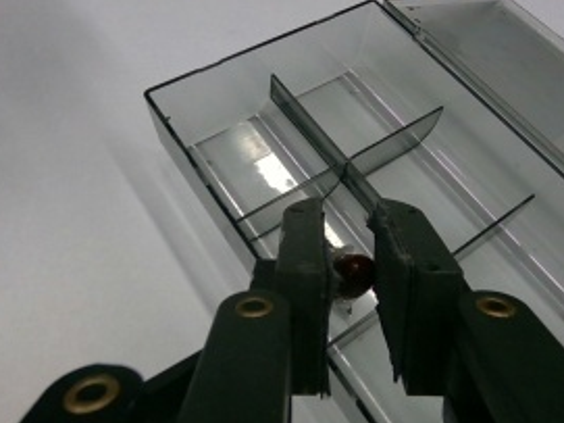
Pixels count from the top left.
- the small dark red bead z distance from camera (cm): 9.7
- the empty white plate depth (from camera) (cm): can't see any empty white plate
- depth at the point at (202,330) (cm): 18.4
